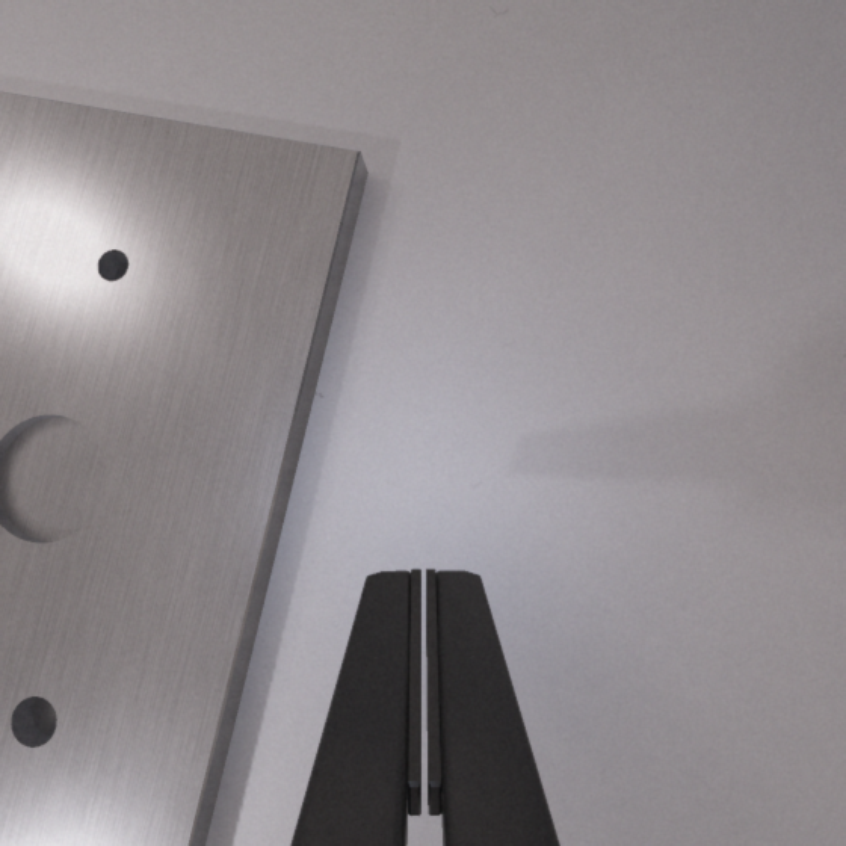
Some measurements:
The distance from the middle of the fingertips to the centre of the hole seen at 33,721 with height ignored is 9cm.
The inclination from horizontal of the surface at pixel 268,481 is 1 degree.
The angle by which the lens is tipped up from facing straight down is 9 degrees.
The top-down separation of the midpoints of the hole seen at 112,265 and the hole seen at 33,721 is 10cm.
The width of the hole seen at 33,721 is 1cm.
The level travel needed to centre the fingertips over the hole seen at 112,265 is 10cm.
